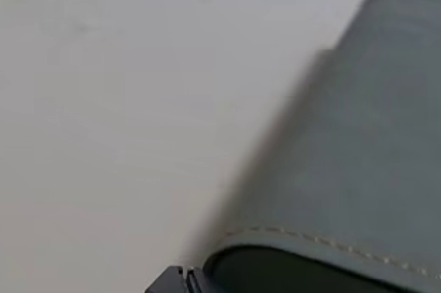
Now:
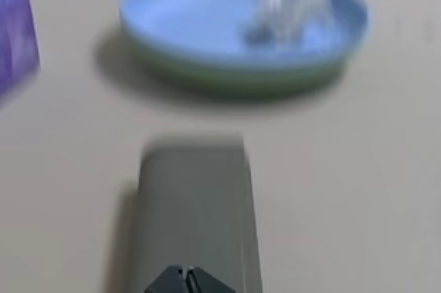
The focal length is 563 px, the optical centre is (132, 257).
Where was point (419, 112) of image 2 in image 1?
out of view
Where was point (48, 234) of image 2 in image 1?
[232, 78]
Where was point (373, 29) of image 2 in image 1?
out of view
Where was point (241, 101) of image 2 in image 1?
out of view
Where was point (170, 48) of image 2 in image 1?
out of view
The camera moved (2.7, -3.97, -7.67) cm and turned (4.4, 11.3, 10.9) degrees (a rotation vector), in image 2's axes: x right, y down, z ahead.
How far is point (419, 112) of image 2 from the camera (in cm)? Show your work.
In image 1: out of view, so can't triangulate
Depth by eye ≈ 38.1 cm
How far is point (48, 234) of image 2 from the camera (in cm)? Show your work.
In image 1: (232, 78)
Lens distortion: small
Corrected for the turn = (232, 78) rotated by (-4.4, -11.3, -10.9) degrees = (89, 121)
Shift in y = 121 - 234 = -113 px
Pixels from centre = 121 - 257 = -136 px
Depth = (focal length * move down - pixels from centre * move ahead) / shift = (563 * (-3.97) - (-136) * (-7.67)) / (-113) = (-2235.11 - 1043.12) / (-113) = -3278.23 / (-113) = 29.0 cm
